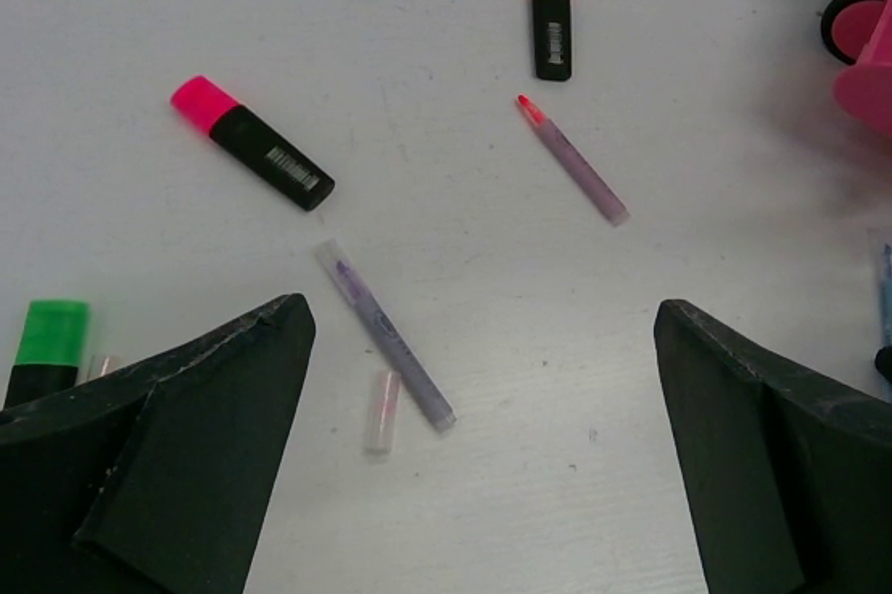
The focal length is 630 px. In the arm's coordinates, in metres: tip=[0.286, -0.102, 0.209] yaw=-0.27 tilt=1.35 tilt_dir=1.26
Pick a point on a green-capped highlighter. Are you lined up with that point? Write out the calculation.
Green-capped highlighter: pixel (49, 346)
Where the gripper would land if lowered straight down: (427, 441)
Error right in the picture ≈ -0.182 m
Error up in the picture ≈ 0.035 m
Picture right, in the arm's axes = (cos(yaw), sin(yaw)) = (cos(-0.27), sin(-0.27)) = (0.964, -0.267)
Picture up, in the arm's axes = (-sin(yaw), cos(yaw)) = (0.267, 0.964)
Move = error right × picture right + error up × picture up = -0.182 × (0.964, -0.267) + 0.035 × (0.267, 0.964) = (-0.166, 0.082) m
Target = tip + move = (0.286, -0.102) + (-0.166, 0.082) = (0.120, -0.020) m
Length of the move = √((-0.166)² + 0.082²) = 0.185 m
Lined up (within 0.02 m)? 0.185 ≥ 0.02, so no
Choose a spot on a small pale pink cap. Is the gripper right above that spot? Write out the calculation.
Small pale pink cap: pixel (382, 409)
Where the gripper would land if lowered straight down: (427, 441)
Error right in the picture ≈ -0.024 m
Error up in the picture ≈ 0.014 m
Picture right, in the arm's axes = (cos(yaw), sin(yaw)) = (cos(-0.27), sin(-0.27)) = (0.964, -0.267)
Picture up, in the arm's axes = (-sin(yaw), cos(yaw)) = (0.267, 0.964)
Move = error right × picture right + error up × picture up = -0.024 × (0.964, -0.267) + 0.014 × (0.267, 0.964) = (-0.019, 0.020) m
Target = tip + move = (0.286, -0.102) + (-0.019, 0.020) = (0.267, -0.082) m
Length of the move = √((-0.019)² + 0.020²) = 0.028 m
Lined up (within 0.02 m)? 0.028 ≥ 0.02, so no
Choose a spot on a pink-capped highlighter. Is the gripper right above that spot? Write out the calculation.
Pink-capped highlighter: pixel (250, 139)
Where the gripper would land if lowered straight down: (427, 441)
Error right in the picture ≈ -0.109 m
Error up in the picture ≈ 0.157 m
Picture right, in the arm's axes = (cos(yaw), sin(yaw)) = (cos(-0.27), sin(-0.27)) = (0.964, -0.267)
Picture up, in the arm's axes = (-sin(yaw), cos(yaw)) = (0.267, 0.964)
Move = error right × picture right + error up × picture up = -0.109 × (0.964, -0.267) + 0.157 × (0.267, 0.964) = (-0.063, 0.180) m
Target = tip + move = (0.286, -0.102) + (-0.063, 0.180) = (0.223, 0.078) m
Length of the move = √((-0.063)² + 0.180²) = 0.191 m
Lined up (within 0.02 m)? 0.191 ≥ 0.02, so no
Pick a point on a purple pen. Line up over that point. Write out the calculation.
Purple pen: pixel (388, 337)
Where the gripper would land if lowered straight down: (427, 441)
Error right in the picture ≈ -0.024 m
Error up in the picture ≈ 0.052 m
Picture right, in the arm's axes = (cos(yaw), sin(yaw)) = (cos(-0.27), sin(-0.27)) = (0.964, -0.267)
Picture up, in the arm's axes = (-sin(yaw), cos(yaw)) = (0.267, 0.964)
Move = error right × picture right + error up × picture up = -0.024 × (0.964, -0.267) + 0.052 × (0.267, 0.964) = (-0.009, 0.057) m
Target = tip + move = (0.286, -0.102) + (-0.009, 0.057) = (0.277, -0.045) m
Length of the move = √((-0.009)² + 0.057²) = 0.058 m
Lined up before moving (within 0.02 m)? 0.058 ≥ 0.02, so no
